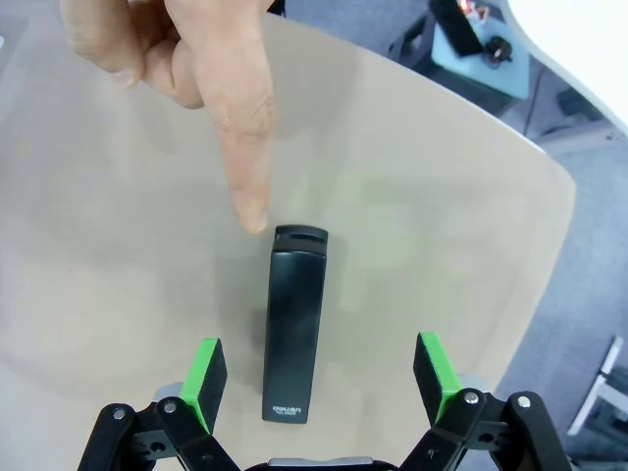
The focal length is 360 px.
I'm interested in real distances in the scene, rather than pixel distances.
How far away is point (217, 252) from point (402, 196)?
122mm

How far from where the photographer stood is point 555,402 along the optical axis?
119.5 cm

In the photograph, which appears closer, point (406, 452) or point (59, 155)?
point (59, 155)

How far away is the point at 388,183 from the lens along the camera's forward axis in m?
0.218

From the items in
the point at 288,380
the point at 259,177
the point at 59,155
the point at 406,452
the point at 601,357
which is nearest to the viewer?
the point at 259,177

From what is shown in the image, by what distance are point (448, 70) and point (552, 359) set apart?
1196 mm

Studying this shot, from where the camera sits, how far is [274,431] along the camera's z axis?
0.232 meters

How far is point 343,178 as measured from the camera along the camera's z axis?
8.52 inches

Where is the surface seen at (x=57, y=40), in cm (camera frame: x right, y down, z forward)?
(-20.6, -16.1, 19.7)

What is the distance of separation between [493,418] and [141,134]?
9.52 inches

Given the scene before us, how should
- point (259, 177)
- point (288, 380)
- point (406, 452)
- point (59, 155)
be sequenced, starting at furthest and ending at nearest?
point (406, 452)
point (59, 155)
point (288, 380)
point (259, 177)

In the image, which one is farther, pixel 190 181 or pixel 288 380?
pixel 190 181

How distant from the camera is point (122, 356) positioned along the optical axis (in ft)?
0.732

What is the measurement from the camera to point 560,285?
1141 millimetres

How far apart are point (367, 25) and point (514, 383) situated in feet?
4.731

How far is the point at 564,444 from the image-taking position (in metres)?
1.206

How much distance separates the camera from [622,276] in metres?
1.154

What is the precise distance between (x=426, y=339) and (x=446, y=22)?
2.596 ft

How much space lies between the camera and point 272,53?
207 millimetres

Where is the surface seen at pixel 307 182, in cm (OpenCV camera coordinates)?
(-0.4, -3.6, 21.6)

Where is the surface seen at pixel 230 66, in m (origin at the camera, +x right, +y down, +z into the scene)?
(-0.023, -0.048, 0.088)

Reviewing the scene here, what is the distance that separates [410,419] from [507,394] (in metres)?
1.263

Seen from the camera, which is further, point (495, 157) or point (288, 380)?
point (495, 157)
